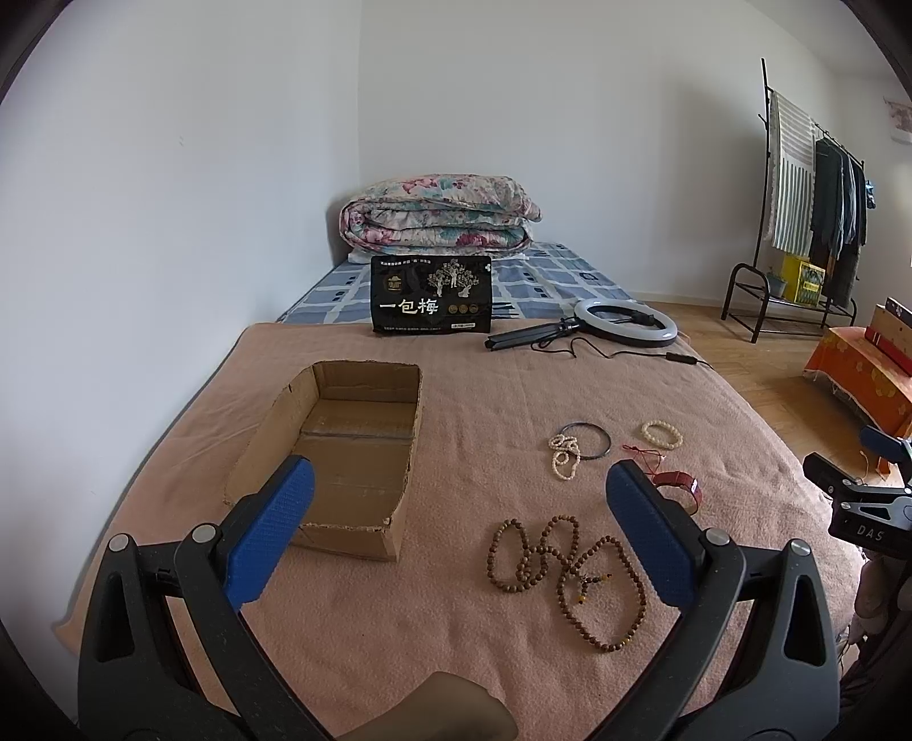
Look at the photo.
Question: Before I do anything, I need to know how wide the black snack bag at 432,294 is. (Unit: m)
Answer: 0.151 meters

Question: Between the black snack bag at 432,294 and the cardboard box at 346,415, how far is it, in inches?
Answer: 12.2 inches

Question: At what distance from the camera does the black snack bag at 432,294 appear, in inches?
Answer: 26.4 inches

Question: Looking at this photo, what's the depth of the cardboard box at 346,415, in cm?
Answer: 45.8 centimeters

